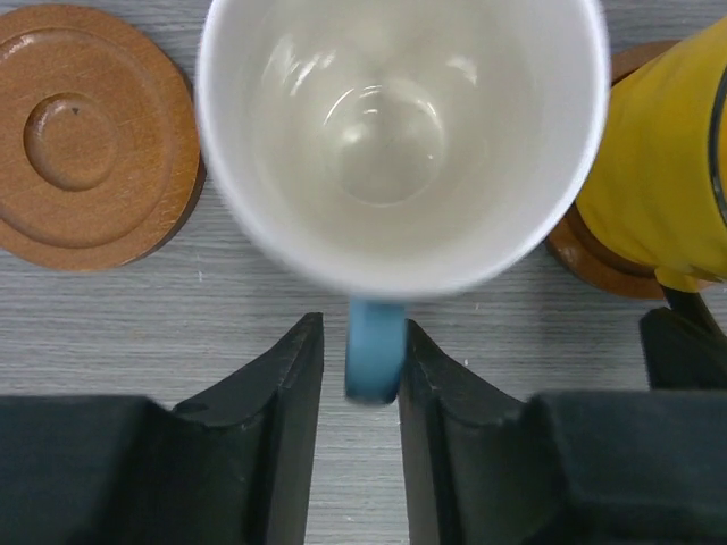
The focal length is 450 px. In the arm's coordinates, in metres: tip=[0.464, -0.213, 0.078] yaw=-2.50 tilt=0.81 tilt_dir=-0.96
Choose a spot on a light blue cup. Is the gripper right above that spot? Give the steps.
Light blue cup: pixel (398, 136)
Spot straight below the gripper: (357, 325)
Gap right in the image ≈ 0.013 m
Gap up in the image ≈ 0.064 m
Image right, in the arm's axes = (cos(yaw), sin(yaw)) = (cos(-2.50), sin(-2.50)) = (-0.801, -0.598)
Image up, in the arm's axes = (-sin(yaw), cos(yaw)) = (0.598, -0.801)
Move = gap right × image right + gap up × image up = 0.013 × (-0.801, -0.598) + 0.064 × (0.598, -0.801) = (0.028, -0.059) m
Target = tip + move = (0.464, -0.213) + (0.028, -0.059) = (0.492, -0.272) m
Length of the move = √(0.028² + (-0.059)²) = 0.065 m
Lined up (within 0.02 m)? 0.065 ≥ 0.02, so no
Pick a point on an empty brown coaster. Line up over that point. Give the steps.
Empty brown coaster: pixel (85, 131)
Spot straight below the gripper: (357, 325)
Gap right in the image ≈ -0.117 m
Gap up in the image ≈ 0.074 m
Image right, in the arm's axes = (cos(yaw), sin(yaw)) = (cos(-2.50), sin(-2.50)) = (-0.801, -0.598)
Image up, in the arm's axes = (-sin(yaw), cos(yaw)) = (0.598, -0.801)
Move = gap right × image right + gap up × image up = -0.117 × (-0.801, -0.598) + 0.074 × (0.598, -0.801) = (0.138, 0.011) m
Target = tip + move = (0.464, -0.213) + (0.138, 0.011) = (0.602, -0.202) m
Length of the move = √(0.138² + 0.011²) = 0.138 m
Lined up before the move (within 0.02 m)? 0.138 ≥ 0.02, so no
